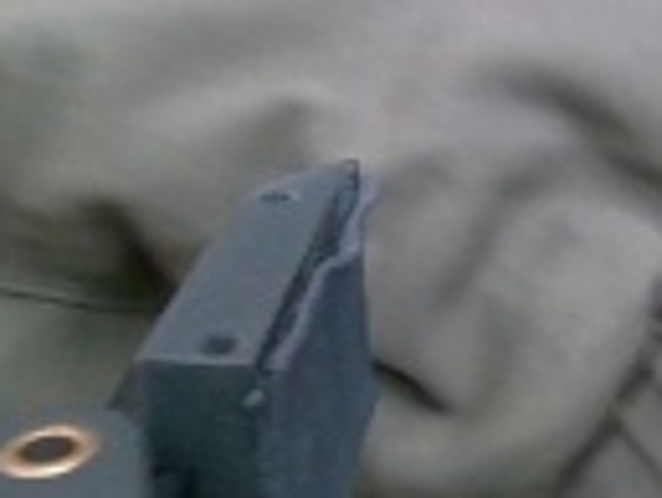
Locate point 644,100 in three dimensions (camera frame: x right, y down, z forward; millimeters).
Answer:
(49, -23, 170)

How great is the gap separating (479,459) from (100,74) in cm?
8.0

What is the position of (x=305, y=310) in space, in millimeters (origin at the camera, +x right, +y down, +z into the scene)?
(-2, 4, 83)

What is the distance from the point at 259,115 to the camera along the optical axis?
6.68 inches

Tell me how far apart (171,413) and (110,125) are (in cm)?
9.8

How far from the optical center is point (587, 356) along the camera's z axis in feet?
0.491

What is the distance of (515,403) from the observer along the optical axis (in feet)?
0.469

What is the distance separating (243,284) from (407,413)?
0.213 feet

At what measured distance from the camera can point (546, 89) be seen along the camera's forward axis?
0.171 meters

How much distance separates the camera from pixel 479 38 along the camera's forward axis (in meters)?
0.175

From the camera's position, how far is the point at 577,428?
142 mm

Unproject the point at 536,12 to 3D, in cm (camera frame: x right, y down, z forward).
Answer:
(3.4, -3.9, 17.9)

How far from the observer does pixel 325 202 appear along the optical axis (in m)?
0.098

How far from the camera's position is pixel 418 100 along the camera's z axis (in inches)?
6.70

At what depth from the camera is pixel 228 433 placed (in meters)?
0.075
